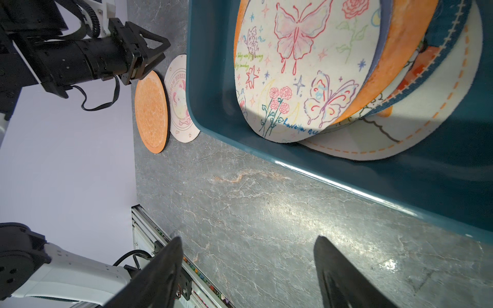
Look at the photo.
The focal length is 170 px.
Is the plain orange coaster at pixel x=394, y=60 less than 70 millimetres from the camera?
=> No.
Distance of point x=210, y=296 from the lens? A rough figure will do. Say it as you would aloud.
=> Four hundred nineteen millimetres.
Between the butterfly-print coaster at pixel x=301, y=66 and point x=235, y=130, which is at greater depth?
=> Point x=235, y=130.
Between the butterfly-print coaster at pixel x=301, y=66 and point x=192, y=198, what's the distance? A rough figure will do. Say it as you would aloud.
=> Three hundred fifty-one millimetres.
